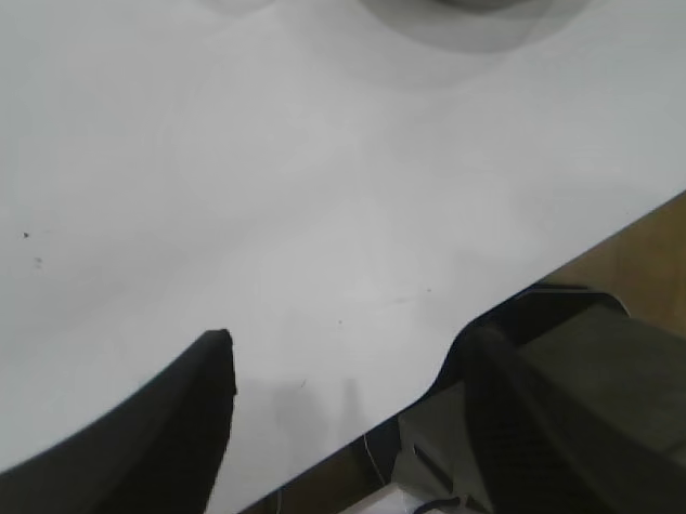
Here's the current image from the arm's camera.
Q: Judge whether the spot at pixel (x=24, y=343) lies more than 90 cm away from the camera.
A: no
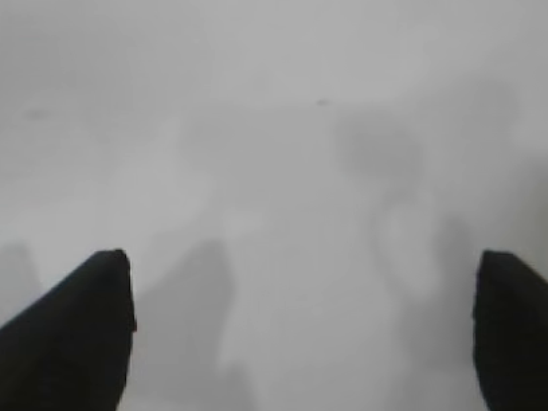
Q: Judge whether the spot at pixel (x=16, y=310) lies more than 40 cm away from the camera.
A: no
